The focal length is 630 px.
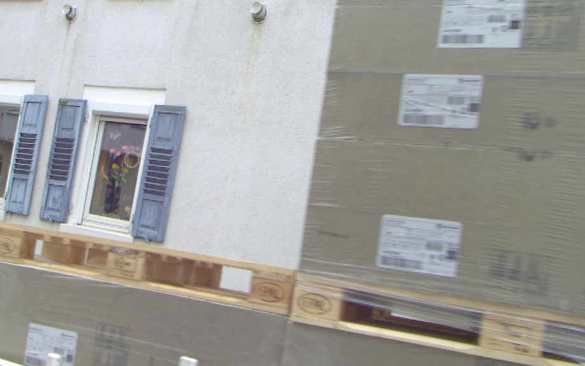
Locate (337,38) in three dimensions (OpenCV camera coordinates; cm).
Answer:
(12, -42, 199)

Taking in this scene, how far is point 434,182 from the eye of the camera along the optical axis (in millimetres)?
1870

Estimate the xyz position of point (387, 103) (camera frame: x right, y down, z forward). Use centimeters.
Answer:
(27, -22, 198)

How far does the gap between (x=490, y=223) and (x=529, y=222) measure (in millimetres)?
94

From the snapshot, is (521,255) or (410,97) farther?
(410,97)

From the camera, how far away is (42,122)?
7.83 meters

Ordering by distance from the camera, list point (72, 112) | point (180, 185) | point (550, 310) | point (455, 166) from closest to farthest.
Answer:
point (550, 310) → point (455, 166) → point (180, 185) → point (72, 112)

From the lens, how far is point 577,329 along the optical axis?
1764 millimetres

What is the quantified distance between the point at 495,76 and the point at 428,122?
0.68ft

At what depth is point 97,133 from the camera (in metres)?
7.73

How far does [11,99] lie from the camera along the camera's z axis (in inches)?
321

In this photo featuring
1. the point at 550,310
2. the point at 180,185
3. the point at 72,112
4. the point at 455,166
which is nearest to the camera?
the point at 550,310

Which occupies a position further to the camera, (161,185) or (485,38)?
(161,185)

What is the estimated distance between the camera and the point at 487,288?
1.82m

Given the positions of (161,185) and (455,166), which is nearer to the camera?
(455,166)

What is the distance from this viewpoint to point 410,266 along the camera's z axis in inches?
74.3

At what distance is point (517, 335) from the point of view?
179cm

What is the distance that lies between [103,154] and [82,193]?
560 millimetres

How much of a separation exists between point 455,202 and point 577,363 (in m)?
0.77

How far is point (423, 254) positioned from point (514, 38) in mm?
622

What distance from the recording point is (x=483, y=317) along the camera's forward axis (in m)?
1.83

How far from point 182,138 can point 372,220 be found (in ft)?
18.1

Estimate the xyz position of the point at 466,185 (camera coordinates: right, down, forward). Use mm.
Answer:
(469, 12, 1855)
